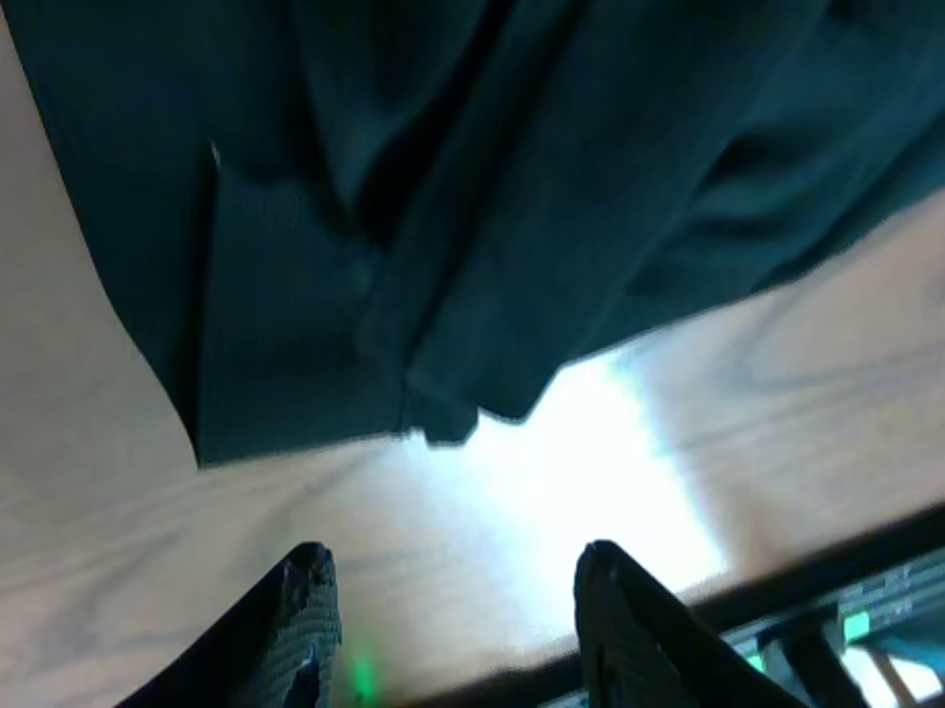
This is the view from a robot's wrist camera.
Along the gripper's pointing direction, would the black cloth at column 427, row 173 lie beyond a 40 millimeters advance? Yes.
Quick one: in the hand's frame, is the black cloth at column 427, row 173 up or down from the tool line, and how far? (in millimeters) 37 millimeters up.
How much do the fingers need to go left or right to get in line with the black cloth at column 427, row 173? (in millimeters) 7 millimeters to the left.
